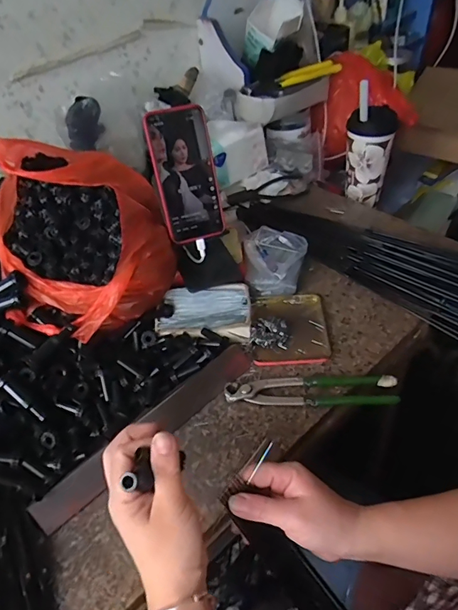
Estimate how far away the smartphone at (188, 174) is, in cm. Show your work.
Edge pixels: (170, 107), (200, 239)
Physical span across the view ≈ 17.6 cm
Span in the image = √((200 - 170)² + (239 - 107)²) = 135 px
Focal length ≈ 440 px
Depth = focal length · physical span / span in the image = 440 · 17.6 / 135 = 57.4 cm
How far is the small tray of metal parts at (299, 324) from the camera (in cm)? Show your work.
Edge pixels: (254, 349), (331, 349)
Physical span across the view ≈ 10.4 cm
Span in the image = 331 - 254 = 77 px
Depth = focal length · physical span / span in the image = 440 · 10.4 / 77 = 59.4 cm
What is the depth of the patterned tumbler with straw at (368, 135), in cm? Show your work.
Edge pixels: (362, 80), (371, 207)
Physical span across the view ≈ 23.3 cm
Span in the image = √((371 - 362)² + (207 - 80)²) = 127 px
Depth = focal length · physical span / span in the image = 440 · 23.3 / 127 = 80.7 cm
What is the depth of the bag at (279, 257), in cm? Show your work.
Edge pixels: (264, 226), (264, 296)
Physical span across the view ≈ 10.6 cm
Span in the image = 296 - 226 = 70 px
Depth = focal length · physical span / span in the image = 440 · 10.6 / 70 = 66.6 cm
